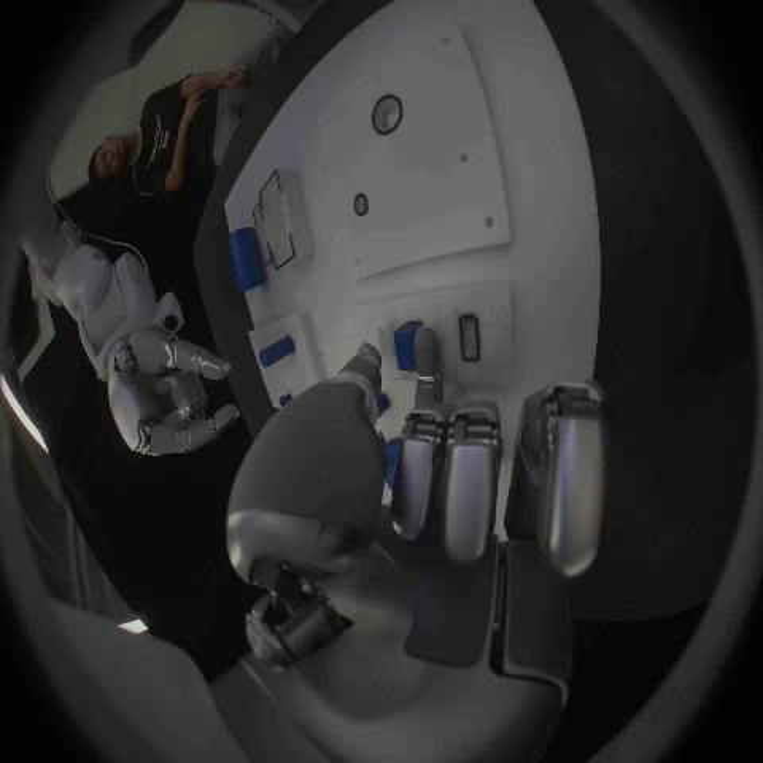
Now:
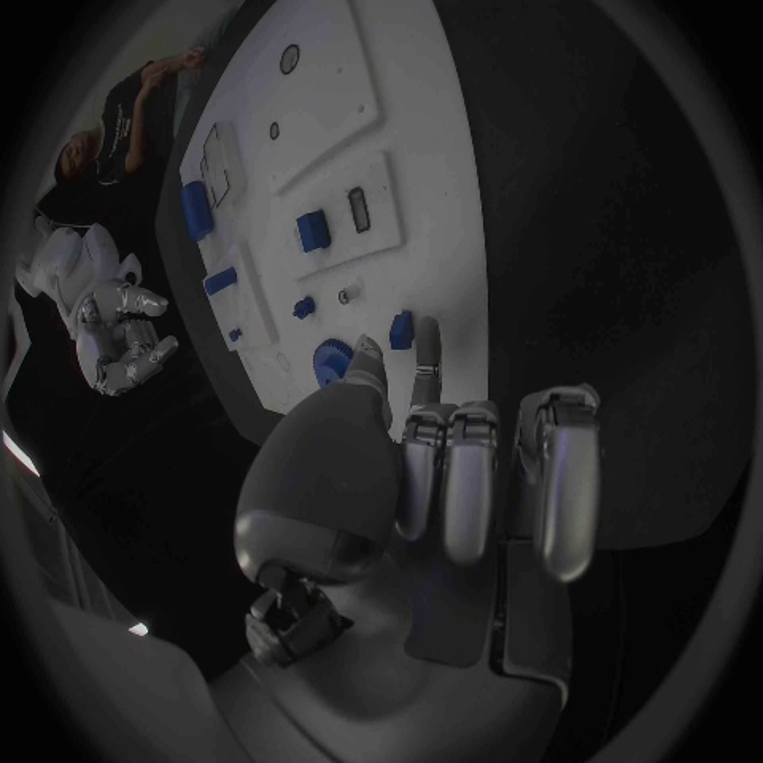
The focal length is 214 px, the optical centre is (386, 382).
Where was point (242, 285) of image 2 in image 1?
[300, 357]
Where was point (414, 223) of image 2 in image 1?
[524, 364]
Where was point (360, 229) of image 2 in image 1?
[467, 359]
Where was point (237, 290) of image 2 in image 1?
[294, 360]
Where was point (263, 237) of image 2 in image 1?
[332, 318]
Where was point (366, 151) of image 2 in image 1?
[483, 271]
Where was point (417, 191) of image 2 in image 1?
[534, 333]
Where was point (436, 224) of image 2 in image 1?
[546, 371]
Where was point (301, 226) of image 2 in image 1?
[402, 345]
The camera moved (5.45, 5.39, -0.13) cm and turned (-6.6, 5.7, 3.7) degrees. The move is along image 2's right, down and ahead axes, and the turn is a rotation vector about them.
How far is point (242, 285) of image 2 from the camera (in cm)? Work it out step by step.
In image 1: (300, 357)
Lens distortion: too large to triangulate
Depth ≈ 21.0 cm
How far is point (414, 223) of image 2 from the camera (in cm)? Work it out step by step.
In image 1: (524, 364)
Lens distortion: too large to triangulate
Depth ≈ 12.3 cm
